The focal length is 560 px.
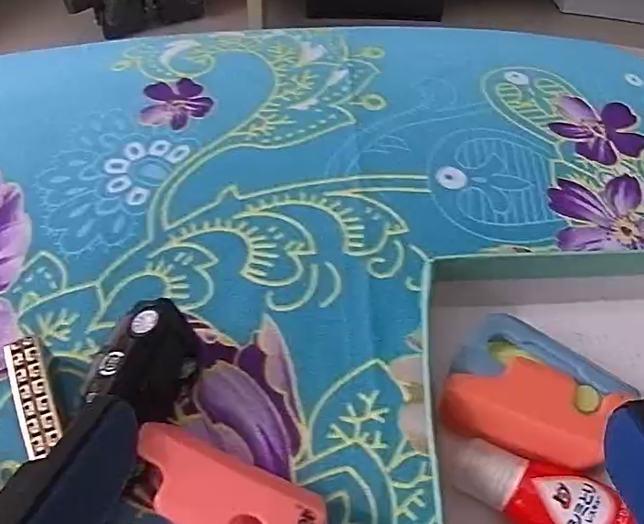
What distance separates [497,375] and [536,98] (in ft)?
0.65

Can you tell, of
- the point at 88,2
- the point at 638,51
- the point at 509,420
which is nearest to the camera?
the point at 509,420

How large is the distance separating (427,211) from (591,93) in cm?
15.6

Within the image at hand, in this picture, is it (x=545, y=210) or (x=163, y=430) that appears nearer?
(x=163, y=430)

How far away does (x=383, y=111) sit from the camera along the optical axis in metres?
0.30

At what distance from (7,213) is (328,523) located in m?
0.21

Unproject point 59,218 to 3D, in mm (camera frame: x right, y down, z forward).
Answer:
(-131, -20, 257)

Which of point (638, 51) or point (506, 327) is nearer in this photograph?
point (506, 327)

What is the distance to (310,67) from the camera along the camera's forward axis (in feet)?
1.06

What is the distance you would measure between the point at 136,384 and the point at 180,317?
3.3 centimetres

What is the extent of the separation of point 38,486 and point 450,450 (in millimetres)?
136

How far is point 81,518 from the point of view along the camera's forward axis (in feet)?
0.28

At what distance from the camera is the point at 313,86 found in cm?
31.1

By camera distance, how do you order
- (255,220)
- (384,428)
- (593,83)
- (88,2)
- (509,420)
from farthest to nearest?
(88,2), (593,83), (255,220), (384,428), (509,420)

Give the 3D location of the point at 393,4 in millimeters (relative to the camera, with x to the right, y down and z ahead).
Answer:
(158, -588, 1182)

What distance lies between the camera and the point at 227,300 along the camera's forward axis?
23.4 centimetres

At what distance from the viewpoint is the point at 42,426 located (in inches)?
6.99

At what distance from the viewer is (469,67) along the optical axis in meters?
0.33

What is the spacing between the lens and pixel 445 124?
29.5 centimetres

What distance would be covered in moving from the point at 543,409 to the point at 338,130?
17.8 cm

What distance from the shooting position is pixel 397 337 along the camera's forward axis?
22.2 cm

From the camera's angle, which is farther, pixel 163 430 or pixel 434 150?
pixel 434 150

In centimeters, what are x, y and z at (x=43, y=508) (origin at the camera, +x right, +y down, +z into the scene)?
(-4.5, 3.9, 7.6)
